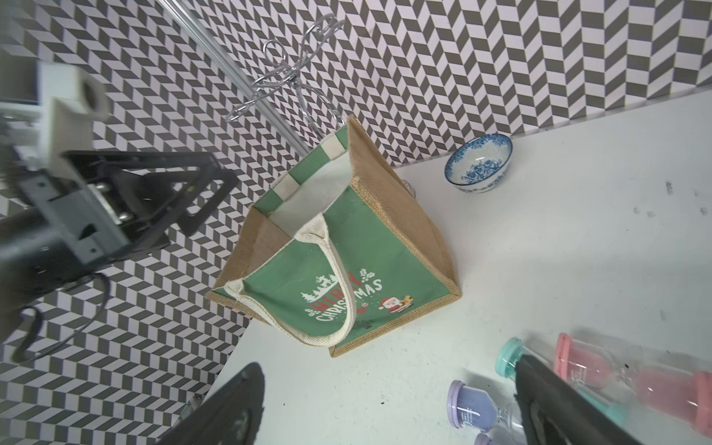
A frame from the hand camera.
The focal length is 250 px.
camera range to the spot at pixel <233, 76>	68.6cm
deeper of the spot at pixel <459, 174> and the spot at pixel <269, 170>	The spot at pixel <269, 170>
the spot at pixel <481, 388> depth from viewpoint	29.1cm
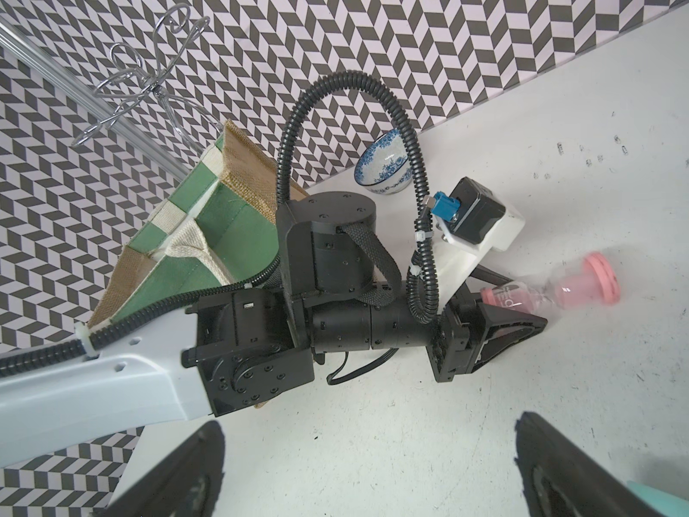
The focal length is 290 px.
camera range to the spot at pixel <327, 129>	62.5cm
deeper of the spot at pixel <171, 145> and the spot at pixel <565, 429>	The spot at pixel <171, 145>
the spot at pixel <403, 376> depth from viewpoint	31.5cm
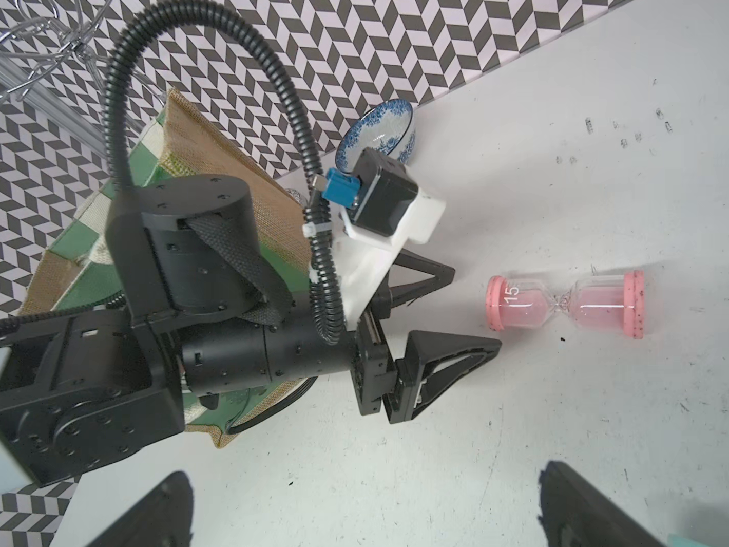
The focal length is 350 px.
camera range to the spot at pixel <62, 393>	14.2cm
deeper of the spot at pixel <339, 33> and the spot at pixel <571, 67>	The spot at pixel <339, 33>
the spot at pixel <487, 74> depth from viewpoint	50.4cm
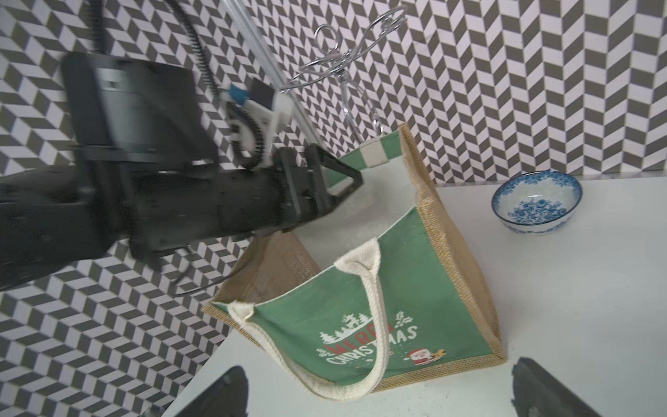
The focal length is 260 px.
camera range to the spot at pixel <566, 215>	34.4cm
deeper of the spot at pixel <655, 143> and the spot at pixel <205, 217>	The spot at pixel <655, 143>
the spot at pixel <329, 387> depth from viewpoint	26.2cm
